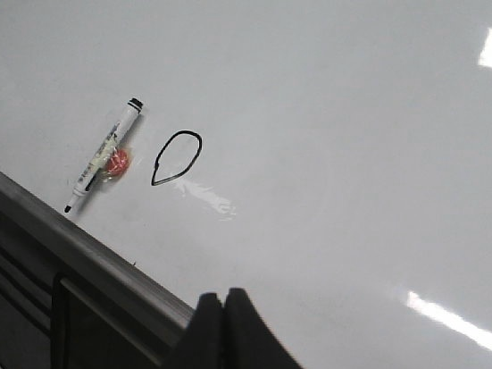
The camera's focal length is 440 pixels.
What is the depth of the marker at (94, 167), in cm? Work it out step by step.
Physical size ≈ 14.1 cm
Opposite edges: (66, 212), (138, 101)
Size in pixels = √((138 − 66)² + (212 − 101)²) = 132 px
Depth = focal length × physical size / size in pixels = 440 × 14.1 / 132 = 47.0 cm
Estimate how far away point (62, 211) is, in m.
0.486
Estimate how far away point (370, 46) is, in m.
0.380
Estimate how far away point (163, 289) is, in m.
0.403
